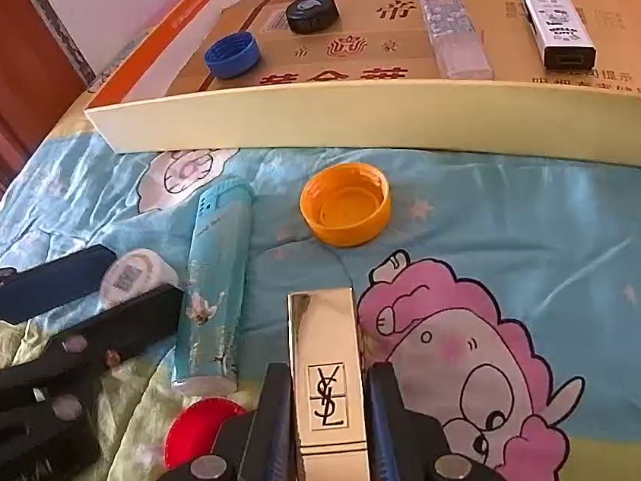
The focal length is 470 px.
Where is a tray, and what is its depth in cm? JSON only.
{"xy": [414, 125], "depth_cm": 16.4}
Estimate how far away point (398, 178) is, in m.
0.167
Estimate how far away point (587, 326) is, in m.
0.119
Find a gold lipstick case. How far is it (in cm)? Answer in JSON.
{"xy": [328, 399], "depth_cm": 11.6}
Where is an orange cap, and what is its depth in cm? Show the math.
Pixel: (346, 206)
Edges: (307, 225), (388, 184)
Apparent size = sqrt((388 - 307)**2 + (225 - 184)**2) = 91 px
Physical size ~ 3.1 cm
Depth = focal length * physical size / apparent size = 470 * 3.1 / 91 = 16.0 cm
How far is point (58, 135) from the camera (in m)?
0.274
